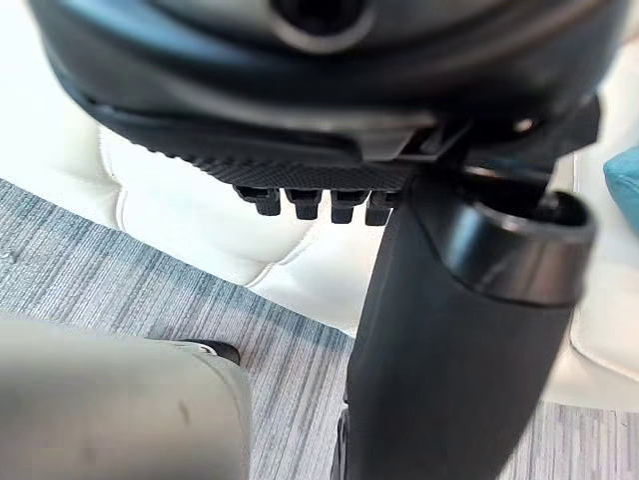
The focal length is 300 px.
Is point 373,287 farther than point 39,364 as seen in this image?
No

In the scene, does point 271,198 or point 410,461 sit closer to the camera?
point 410,461

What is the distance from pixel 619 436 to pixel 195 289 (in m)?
1.38

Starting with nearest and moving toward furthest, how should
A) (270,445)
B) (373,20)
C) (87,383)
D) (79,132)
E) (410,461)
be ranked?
(373,20) < (410,461) < (87,383) < (79,132) < (270,445)

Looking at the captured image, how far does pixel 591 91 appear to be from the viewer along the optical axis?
0.05 metres

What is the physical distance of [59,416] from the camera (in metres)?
0.12

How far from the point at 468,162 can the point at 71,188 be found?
1.266 ft

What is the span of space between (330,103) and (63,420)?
0.15 m

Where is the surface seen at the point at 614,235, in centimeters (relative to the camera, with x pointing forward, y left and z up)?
(37.6, -36.2, 2.7)

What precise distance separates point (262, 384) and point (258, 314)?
12.9 centimetres

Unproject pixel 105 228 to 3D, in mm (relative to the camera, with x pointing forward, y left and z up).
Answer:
(508, 387, 47)

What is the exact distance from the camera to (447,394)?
5.4 centimetres

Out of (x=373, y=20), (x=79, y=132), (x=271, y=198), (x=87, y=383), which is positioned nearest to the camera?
(x=373, y=20)

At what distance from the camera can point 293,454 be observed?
557 mm

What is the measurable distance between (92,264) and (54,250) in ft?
0.19

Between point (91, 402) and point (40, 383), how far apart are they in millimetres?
21

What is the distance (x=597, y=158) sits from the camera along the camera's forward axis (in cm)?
38.3

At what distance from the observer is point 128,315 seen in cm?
49.7

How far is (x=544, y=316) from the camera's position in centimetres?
4.8

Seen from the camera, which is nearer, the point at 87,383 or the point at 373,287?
the point at 373,287

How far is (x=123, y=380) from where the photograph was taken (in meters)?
0.15

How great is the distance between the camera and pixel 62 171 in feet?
0.94

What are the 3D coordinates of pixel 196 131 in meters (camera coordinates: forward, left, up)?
(0.052, 0.024, 0.022)
